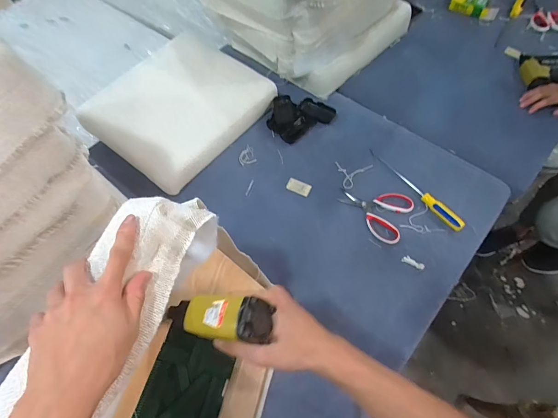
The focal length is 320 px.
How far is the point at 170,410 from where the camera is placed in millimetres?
439

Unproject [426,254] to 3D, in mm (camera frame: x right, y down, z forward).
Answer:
(343, 105, 751)

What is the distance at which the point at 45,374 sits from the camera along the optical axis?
260 mm

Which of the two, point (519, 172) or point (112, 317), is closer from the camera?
point (112, 317)

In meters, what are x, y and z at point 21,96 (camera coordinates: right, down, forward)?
(-0.352, -0.153, 0.441)

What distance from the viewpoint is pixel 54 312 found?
0.987 feet

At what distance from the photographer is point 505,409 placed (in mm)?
950

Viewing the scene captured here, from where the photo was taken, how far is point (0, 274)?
560 mm

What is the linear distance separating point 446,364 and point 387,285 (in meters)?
0.959

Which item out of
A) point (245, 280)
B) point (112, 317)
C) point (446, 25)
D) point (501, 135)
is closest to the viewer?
point (112, 317)

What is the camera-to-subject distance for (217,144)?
877 mm

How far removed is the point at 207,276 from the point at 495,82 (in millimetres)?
1105

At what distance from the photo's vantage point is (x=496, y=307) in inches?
55.75

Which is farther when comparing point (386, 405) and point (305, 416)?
point (305, 416)

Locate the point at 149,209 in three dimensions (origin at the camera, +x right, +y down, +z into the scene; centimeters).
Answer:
(-15.0, 0.1, 37.6)

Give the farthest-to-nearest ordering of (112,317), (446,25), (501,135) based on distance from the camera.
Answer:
(446,25)
(501,135)
(112,317)

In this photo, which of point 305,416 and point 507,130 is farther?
point 507,130

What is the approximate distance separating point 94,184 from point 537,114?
1.215 m

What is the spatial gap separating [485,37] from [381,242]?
35.66 inches

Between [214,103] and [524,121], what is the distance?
90.9 cm

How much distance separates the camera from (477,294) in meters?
1.443

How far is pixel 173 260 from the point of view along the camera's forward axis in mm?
384

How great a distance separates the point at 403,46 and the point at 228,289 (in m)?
1.050
